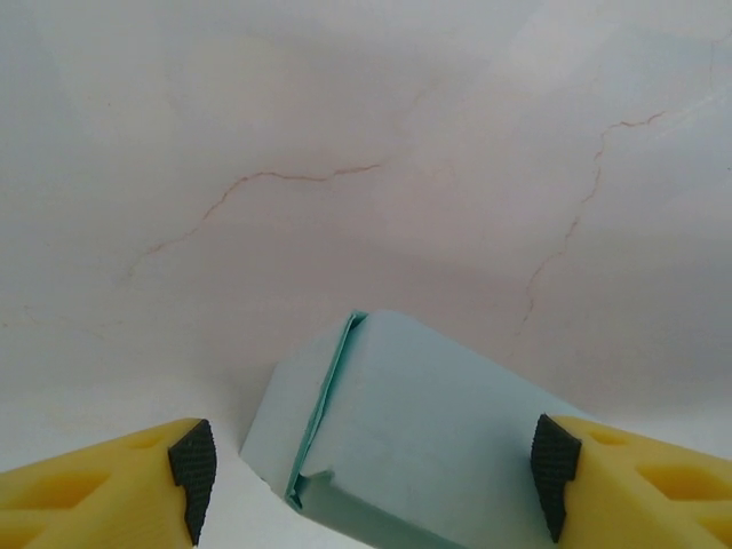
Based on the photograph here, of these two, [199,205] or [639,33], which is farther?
[639,33]

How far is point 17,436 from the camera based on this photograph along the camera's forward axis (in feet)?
0.498

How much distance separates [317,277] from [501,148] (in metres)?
0.137

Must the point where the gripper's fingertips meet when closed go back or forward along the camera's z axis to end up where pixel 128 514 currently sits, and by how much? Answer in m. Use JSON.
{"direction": "back", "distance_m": 0.030}

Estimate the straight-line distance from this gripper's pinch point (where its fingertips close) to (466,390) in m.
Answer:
0.034

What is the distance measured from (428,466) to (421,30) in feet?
0.810

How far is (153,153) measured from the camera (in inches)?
7.56

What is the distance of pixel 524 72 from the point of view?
0.282m

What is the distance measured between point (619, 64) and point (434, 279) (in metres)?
0.232

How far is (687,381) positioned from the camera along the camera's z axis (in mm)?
260

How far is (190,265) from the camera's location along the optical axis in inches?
7.28

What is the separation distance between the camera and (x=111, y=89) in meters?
0.193

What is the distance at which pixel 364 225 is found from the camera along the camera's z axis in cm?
21.6

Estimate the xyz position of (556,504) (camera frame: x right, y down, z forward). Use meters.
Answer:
(0.036, 0.044, 0.084)

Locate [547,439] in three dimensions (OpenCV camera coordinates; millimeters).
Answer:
(35, 33, 88)

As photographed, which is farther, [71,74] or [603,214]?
[603,214]

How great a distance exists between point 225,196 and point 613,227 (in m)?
0.226

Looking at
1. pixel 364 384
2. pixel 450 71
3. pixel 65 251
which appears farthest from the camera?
pixel 450 71

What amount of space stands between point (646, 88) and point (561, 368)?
227 millimetres

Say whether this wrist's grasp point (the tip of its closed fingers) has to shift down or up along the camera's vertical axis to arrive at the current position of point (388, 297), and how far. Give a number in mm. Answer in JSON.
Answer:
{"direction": "up", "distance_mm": 24}

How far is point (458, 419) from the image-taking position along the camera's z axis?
11.1 cm

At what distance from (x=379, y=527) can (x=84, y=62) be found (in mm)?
215

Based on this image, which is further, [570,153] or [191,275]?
[570,153]

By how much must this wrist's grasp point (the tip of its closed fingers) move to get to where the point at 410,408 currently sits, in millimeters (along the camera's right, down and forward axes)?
(9, -3, 13)

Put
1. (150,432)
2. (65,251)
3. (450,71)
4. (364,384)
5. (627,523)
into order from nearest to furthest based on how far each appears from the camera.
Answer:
(627,523) → (150,432) → (364,384) → (65,251) → (450,71)

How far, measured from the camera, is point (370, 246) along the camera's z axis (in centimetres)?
21.4

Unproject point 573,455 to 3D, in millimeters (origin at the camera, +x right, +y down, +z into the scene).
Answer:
(36, 31, 77)
